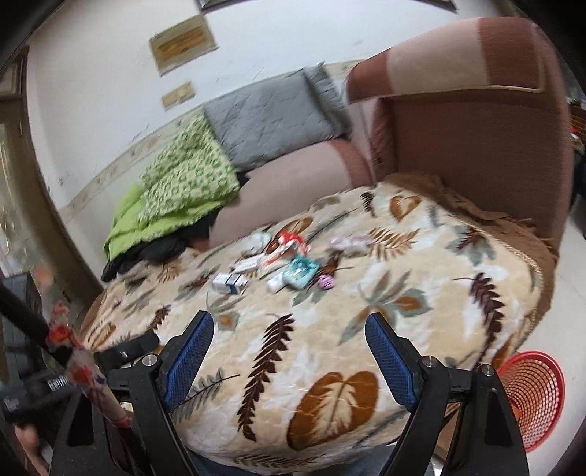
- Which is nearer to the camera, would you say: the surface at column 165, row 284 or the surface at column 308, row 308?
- the surface at column 308, row 308
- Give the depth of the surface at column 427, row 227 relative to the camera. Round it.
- 47 centimetres
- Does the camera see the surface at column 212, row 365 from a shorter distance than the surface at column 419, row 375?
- nope
